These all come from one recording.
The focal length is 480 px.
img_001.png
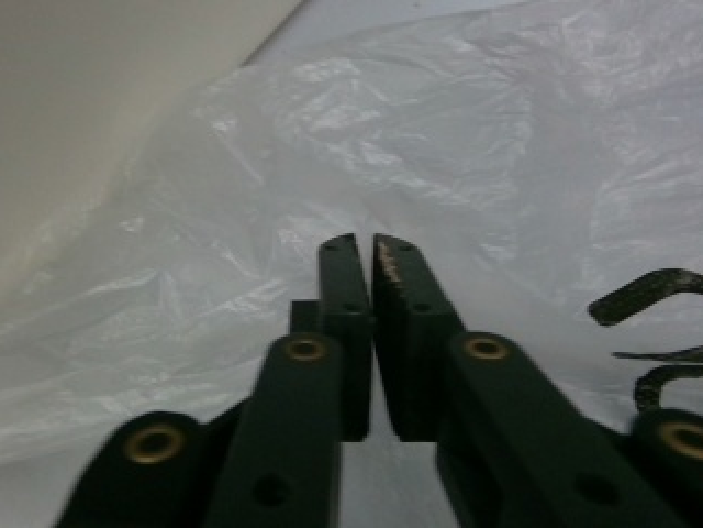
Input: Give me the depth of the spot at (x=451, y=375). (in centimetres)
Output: 7.2
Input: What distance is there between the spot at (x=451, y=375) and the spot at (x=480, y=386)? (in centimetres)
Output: 0.7
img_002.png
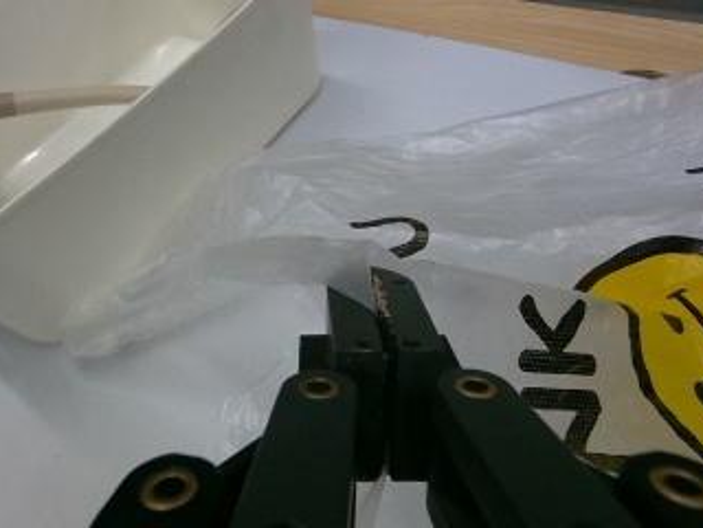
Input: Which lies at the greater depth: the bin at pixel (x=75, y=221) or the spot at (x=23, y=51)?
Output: spot at (x=23, y=51)
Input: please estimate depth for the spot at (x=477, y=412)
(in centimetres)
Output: 6.4
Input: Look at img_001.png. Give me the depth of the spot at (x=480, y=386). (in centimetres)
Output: 6.5
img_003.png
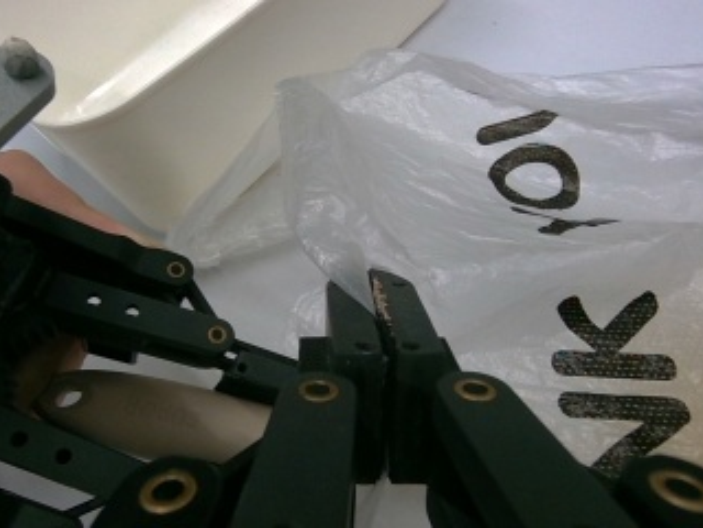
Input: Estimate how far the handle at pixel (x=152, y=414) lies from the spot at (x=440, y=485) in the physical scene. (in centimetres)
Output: 9.3
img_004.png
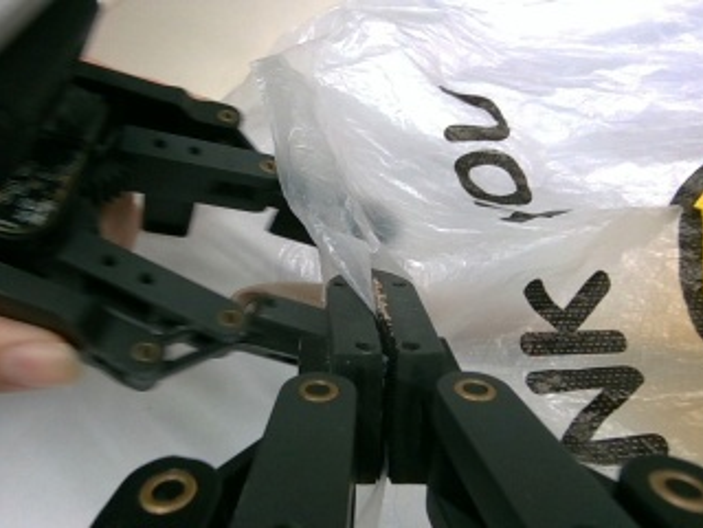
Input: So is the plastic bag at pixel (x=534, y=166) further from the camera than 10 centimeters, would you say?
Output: Yes
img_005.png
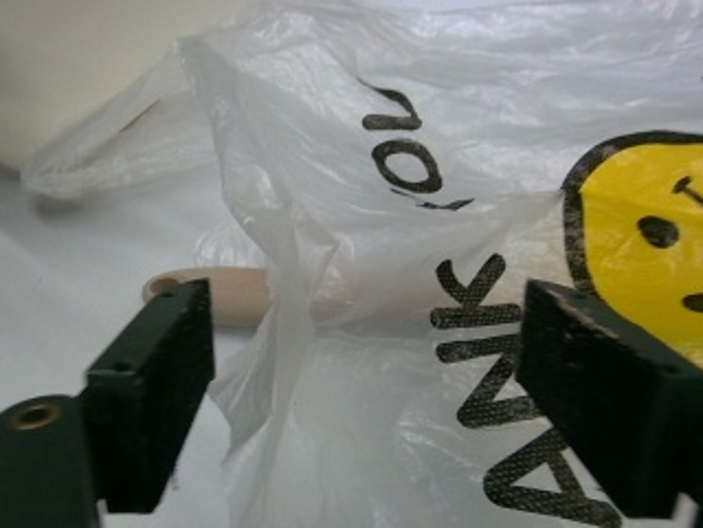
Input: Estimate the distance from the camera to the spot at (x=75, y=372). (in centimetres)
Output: 17.9
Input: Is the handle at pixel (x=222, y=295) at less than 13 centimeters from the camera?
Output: No
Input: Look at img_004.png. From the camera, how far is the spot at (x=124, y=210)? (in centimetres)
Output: 14.5
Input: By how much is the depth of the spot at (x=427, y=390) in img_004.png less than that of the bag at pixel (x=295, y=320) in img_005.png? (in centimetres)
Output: 8.7
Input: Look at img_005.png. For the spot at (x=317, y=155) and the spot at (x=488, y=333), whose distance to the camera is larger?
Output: spot at (x=317, y=155)
